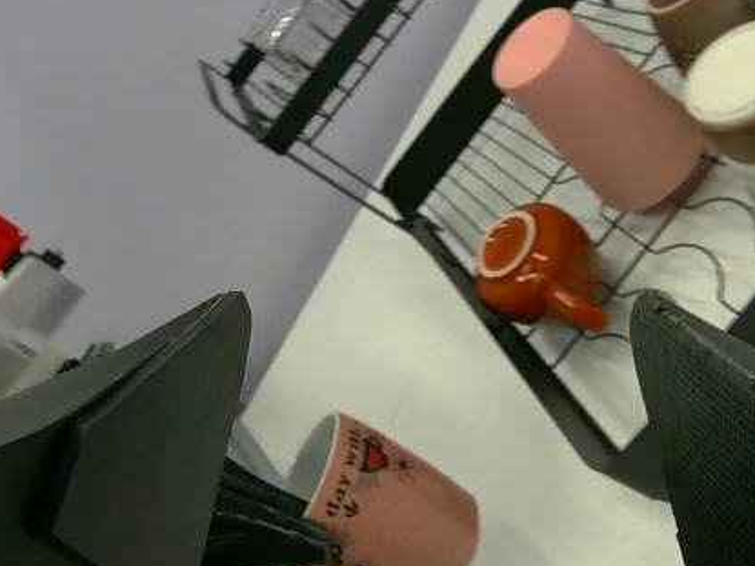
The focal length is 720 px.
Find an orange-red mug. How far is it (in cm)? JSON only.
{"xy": [539, 259], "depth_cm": 45.0}
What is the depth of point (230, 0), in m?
0.78
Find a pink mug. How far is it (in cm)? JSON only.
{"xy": [401, 523], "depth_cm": 31.6}
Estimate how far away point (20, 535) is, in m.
0.07
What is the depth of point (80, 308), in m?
0.74
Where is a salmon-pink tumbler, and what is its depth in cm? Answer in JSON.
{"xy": [628, 137], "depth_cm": 44.4}
